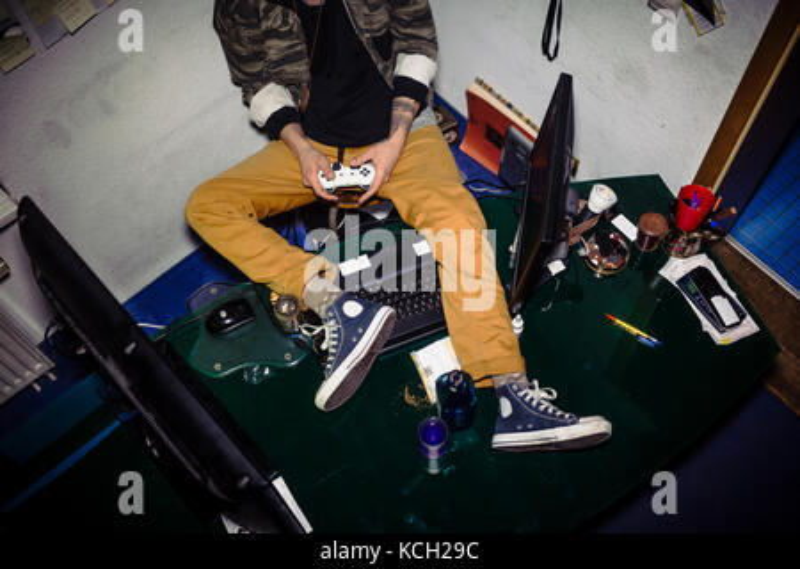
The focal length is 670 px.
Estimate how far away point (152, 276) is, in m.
2.276
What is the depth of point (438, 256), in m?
1.587
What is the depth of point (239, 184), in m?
1.815
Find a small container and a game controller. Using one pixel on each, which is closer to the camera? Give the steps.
Small container: pixel (432, 441), depth ≈ 131.2 cm
Game controller: pixel (349, 176), depth ≈ 182.5 cm
Comparison: 131.2 < 182.5
Closer: small container
